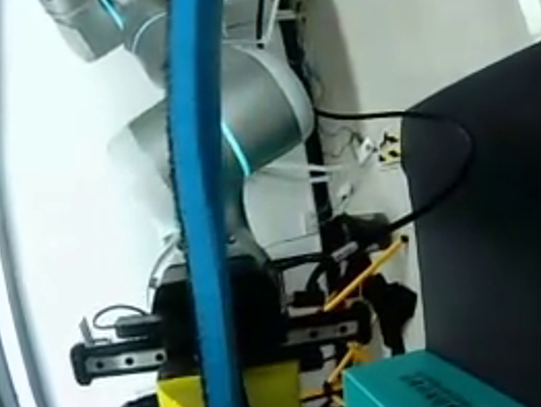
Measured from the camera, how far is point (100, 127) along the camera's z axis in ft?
9.751

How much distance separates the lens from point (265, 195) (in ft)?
10.494

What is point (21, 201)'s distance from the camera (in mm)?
2839

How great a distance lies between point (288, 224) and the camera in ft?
10.600

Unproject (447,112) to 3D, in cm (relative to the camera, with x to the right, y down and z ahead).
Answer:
(24.6, -13.5, 56.9)

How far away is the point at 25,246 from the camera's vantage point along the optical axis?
283.3 centimetres

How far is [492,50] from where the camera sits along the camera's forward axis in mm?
1361

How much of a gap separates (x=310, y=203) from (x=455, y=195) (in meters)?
2.702

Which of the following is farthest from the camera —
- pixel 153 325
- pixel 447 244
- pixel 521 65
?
pixel 447 244

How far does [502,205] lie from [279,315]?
392 mm

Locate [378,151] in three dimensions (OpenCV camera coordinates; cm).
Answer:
(61.8, -30.8, 243.5)

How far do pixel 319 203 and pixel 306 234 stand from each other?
0.259 meters

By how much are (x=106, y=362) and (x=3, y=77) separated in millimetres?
3480

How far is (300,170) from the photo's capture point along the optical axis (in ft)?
10.534

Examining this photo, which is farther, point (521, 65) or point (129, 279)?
point (129, 279)

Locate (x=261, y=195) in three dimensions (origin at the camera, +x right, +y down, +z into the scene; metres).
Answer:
(-0.066, -0.062, 3.189)

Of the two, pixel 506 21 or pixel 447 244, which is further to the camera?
pixel 506 21

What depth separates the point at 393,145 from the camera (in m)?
2.253

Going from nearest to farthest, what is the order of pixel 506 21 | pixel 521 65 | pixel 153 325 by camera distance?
pixel 153 325
pixel 521 65
pixel 506 21

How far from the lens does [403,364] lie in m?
0.644

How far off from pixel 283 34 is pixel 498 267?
3.272 metres

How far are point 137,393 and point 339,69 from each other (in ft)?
8.914

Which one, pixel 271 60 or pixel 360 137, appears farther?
pixel 360 137
